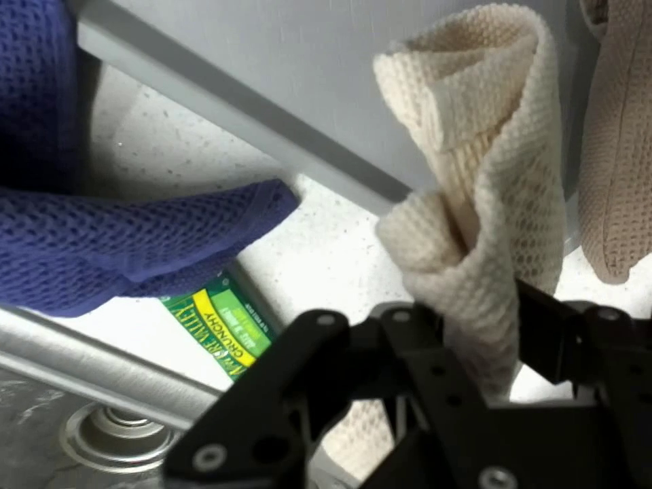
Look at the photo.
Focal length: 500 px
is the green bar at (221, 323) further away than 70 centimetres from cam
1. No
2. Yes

1

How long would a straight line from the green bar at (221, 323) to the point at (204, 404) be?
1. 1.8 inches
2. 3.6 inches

2

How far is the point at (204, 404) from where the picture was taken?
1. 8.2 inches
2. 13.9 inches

2

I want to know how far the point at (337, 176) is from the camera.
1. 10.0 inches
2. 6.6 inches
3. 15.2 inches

1

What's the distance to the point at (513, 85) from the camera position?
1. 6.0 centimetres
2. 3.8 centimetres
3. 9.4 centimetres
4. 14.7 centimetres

4

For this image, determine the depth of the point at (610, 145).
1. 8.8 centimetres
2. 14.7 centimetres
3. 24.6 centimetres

3

